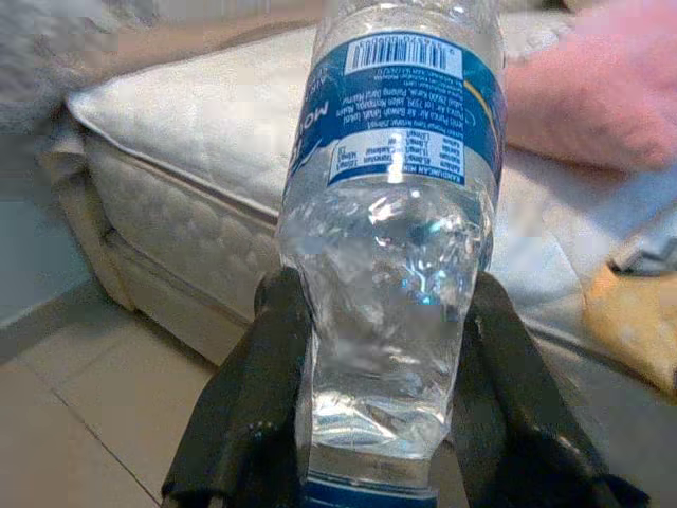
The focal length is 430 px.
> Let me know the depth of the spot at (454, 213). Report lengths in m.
0.084 m.
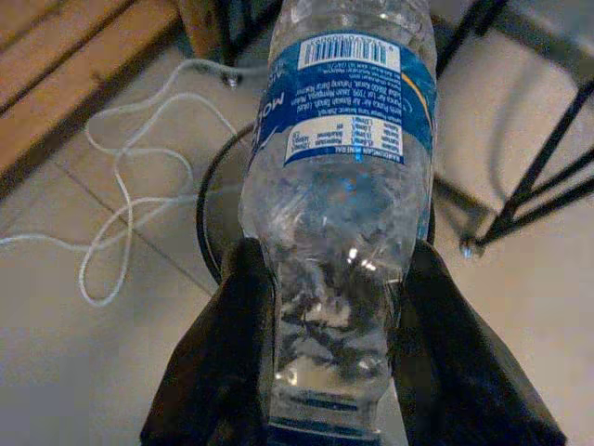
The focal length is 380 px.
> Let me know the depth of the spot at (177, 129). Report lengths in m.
0.724 m.
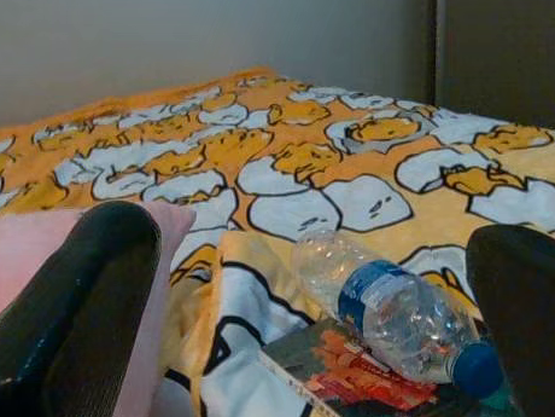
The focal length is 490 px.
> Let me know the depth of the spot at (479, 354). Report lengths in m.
0.281 m.
